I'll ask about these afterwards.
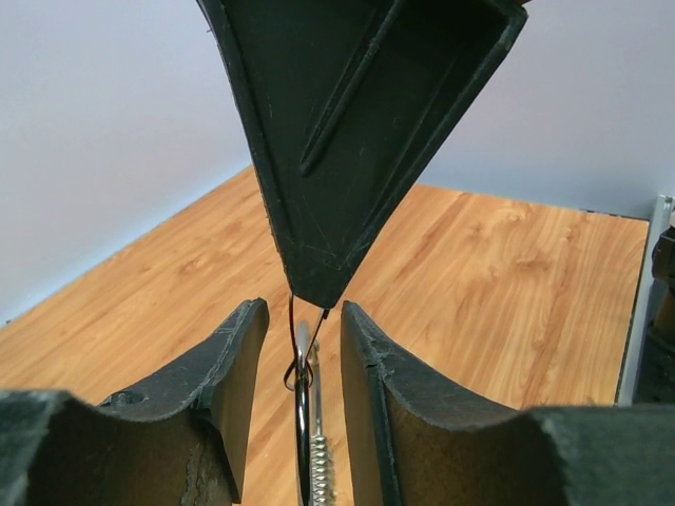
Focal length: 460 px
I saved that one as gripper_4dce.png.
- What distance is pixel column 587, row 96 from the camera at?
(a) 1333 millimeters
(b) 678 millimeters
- b
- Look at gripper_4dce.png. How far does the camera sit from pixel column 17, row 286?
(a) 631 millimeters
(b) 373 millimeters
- a
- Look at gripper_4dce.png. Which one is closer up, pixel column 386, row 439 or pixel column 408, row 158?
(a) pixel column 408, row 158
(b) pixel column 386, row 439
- b
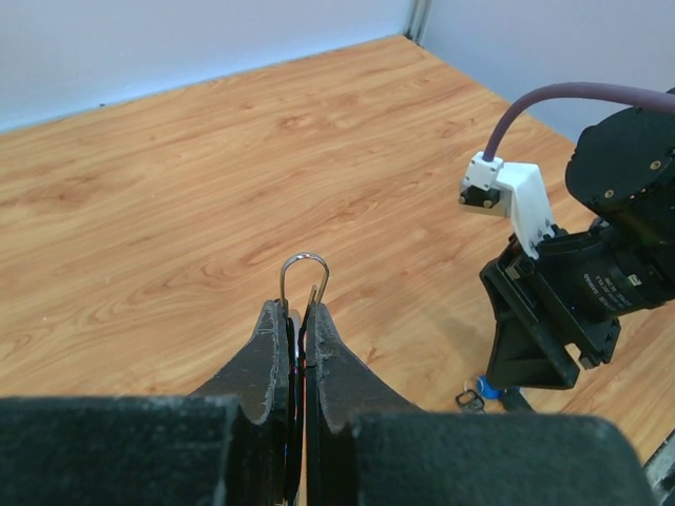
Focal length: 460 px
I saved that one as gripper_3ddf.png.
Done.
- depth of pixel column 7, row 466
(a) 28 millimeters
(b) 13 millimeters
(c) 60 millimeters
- a
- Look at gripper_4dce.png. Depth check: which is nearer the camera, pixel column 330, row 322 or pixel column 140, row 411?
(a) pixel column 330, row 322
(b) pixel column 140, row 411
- b
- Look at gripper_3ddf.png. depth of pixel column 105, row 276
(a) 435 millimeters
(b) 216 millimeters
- a
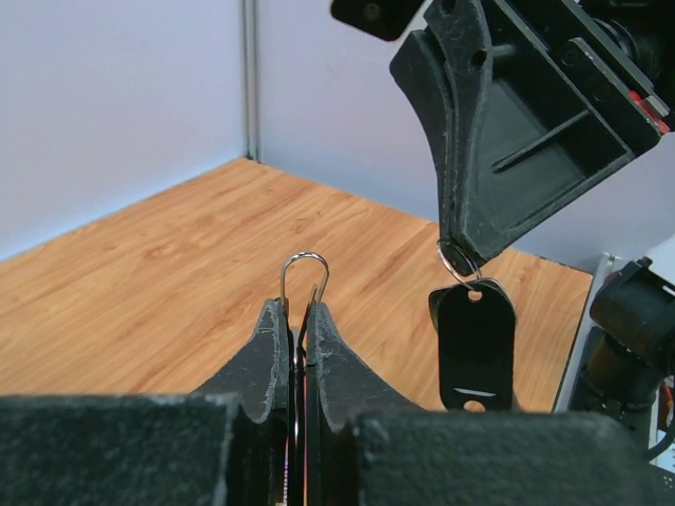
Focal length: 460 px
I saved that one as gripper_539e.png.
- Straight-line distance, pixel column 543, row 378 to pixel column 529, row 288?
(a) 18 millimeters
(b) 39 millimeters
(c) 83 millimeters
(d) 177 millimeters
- d
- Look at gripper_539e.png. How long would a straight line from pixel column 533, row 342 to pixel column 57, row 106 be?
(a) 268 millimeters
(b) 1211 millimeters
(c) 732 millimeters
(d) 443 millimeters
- c
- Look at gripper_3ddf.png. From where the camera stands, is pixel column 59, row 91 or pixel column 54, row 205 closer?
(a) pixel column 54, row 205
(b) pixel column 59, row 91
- a
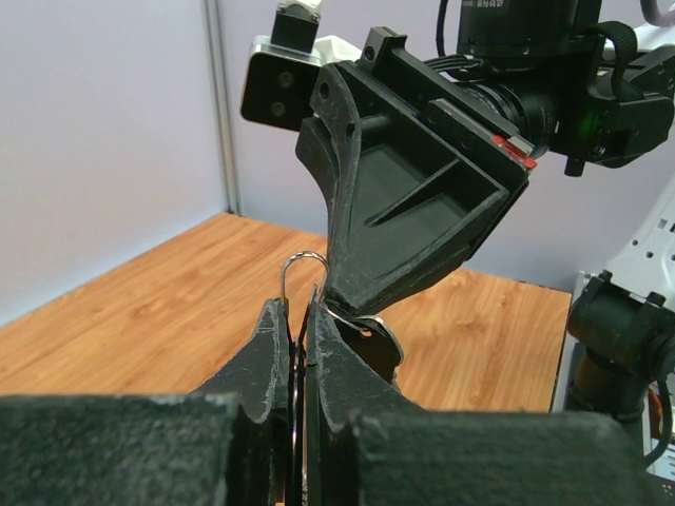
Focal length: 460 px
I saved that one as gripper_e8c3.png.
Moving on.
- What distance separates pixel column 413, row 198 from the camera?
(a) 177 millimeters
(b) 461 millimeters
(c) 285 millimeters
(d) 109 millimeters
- a
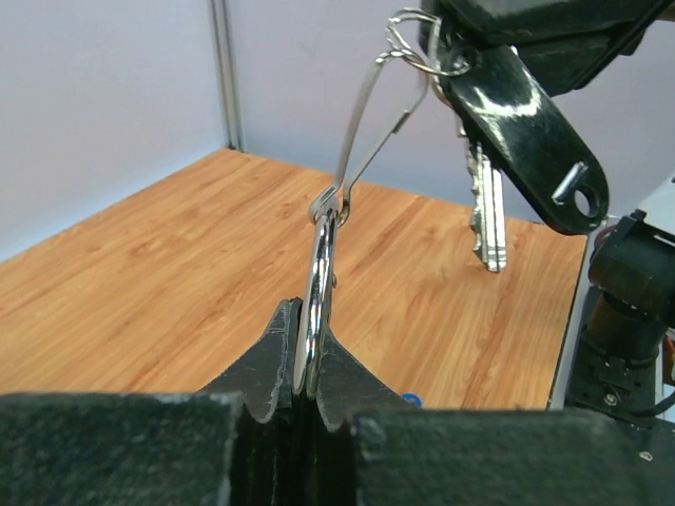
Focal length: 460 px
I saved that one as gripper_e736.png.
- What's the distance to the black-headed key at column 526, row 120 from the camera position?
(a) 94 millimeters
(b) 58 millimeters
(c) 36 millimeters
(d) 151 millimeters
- a
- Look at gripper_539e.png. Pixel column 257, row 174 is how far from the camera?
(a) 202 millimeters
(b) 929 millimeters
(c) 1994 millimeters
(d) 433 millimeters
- b
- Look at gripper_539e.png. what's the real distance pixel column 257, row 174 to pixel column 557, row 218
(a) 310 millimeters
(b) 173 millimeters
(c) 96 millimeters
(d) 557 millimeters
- d
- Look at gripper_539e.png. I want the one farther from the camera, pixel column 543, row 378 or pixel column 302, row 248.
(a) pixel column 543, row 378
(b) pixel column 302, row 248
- b
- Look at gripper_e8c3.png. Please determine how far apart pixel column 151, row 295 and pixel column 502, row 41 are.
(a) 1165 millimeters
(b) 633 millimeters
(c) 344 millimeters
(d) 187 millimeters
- b
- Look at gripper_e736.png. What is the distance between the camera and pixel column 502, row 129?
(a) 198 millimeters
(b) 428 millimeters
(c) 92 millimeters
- c
